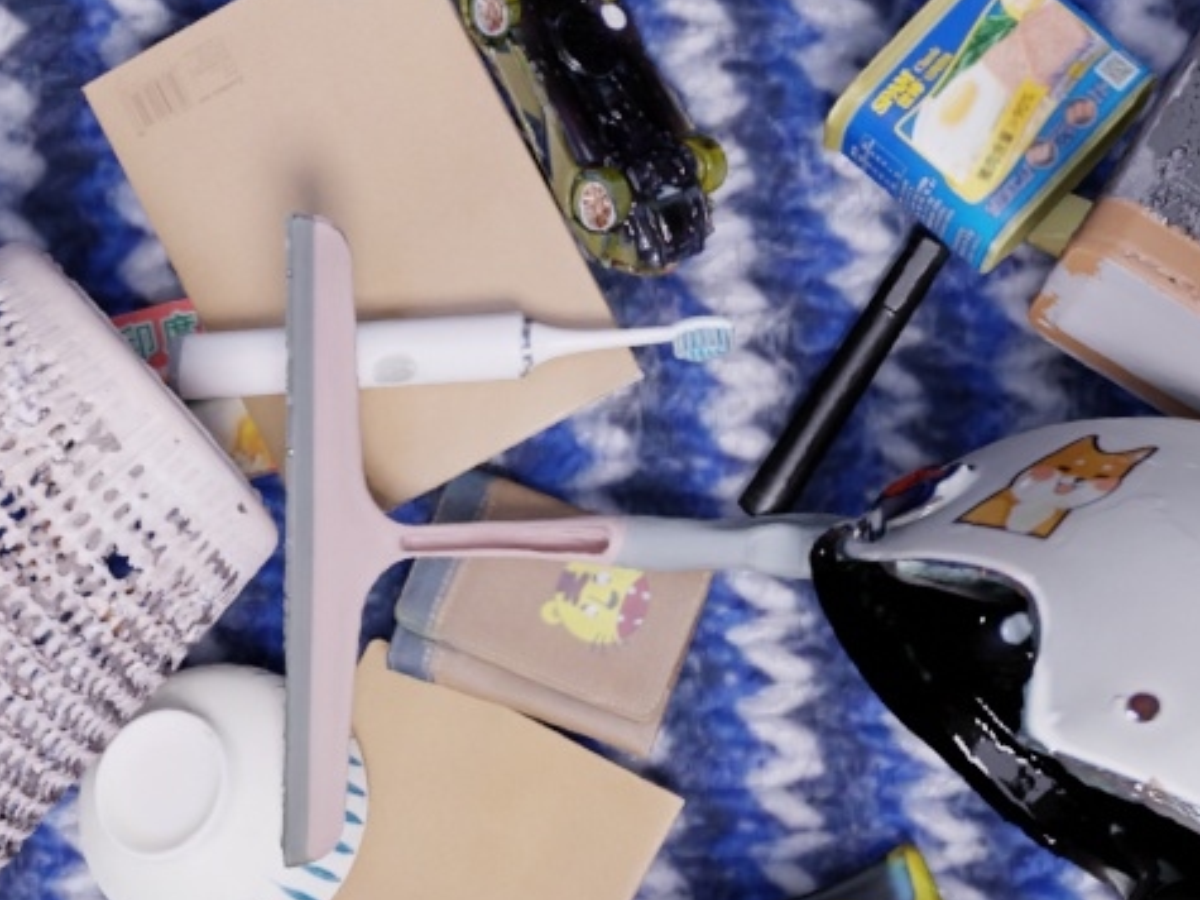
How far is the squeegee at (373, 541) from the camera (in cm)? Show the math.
Edges: (299, 215), (299, 866)
Actual size across the line of sight ~ 25.2 cm
Apparent size = 866 - 215 = 651 px
Focal length ~ 2320 px
Depth = focal length * actual size / apparent size = 2320 * 25.2 / 651 = 89.8 cm
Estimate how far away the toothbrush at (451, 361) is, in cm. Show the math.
Edges: (173, 369), (734, 333)
Actual size across the line of sight ~ 21.8 cm
Apparent size = sqrt((734 - 173)**2 + (369 - 333)**2) = 562 px
Depth = focal length * actual size / apparent size = 2320 * 21.8 / 562 = 90.0 cm
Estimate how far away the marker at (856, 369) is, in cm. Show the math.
Edges: (932, 235), (758, 515)
Actual size across the line of sight ~ 13.1 cm
Apparent size = sqrt((932 - 758)**2 + (515 - 235)**2) = 330 px
Depth = focal length * actual size / apparent size = 2320 * 13.1 / 330 = 92.1 cm
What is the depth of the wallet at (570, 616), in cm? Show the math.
Edges: (414, 562), (683, 662)
Actual size across the line of sight ~ 11.5 cm
Apparent size = sqrt((683 - 414)**2 + (662 - 562)**2) = 287 px
Depth = focal length * actual size / apparent size = 2320 * 11.5 / 287 = 93.0 cm
